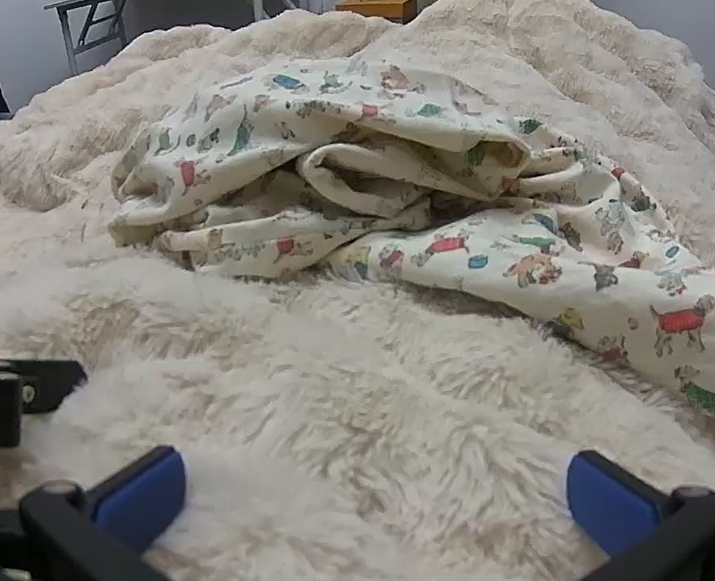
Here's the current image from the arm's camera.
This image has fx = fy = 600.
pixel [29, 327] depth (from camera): 22.1 cm
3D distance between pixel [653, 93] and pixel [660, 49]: 13.2 cm
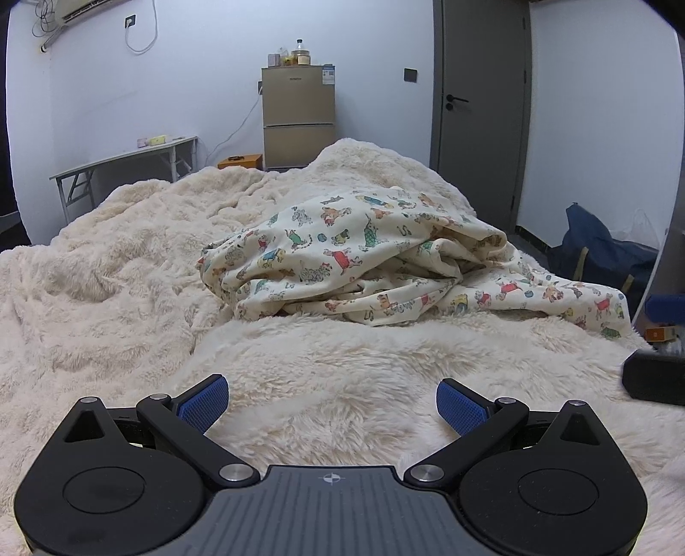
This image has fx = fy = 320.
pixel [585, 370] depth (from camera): 17.2 cm
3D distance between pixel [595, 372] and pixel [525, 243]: 211.6 cm
